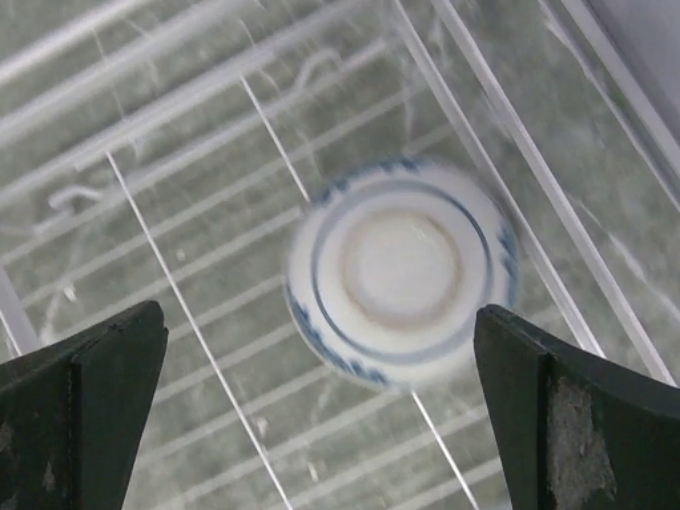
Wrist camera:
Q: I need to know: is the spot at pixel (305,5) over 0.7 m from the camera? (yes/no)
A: No
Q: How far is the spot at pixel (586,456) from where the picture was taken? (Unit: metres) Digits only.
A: 0.09
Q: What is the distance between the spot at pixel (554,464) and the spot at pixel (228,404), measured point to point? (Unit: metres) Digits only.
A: 0.25
